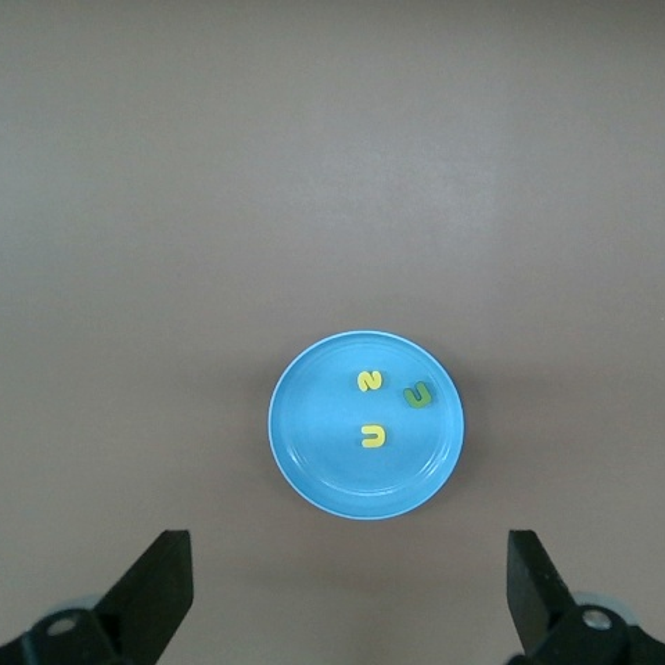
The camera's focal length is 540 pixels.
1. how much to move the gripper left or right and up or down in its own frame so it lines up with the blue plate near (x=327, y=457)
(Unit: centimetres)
left 5.1 centimetres / down 9.9 centimetres
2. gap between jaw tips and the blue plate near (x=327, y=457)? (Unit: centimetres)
41.0 centimetres
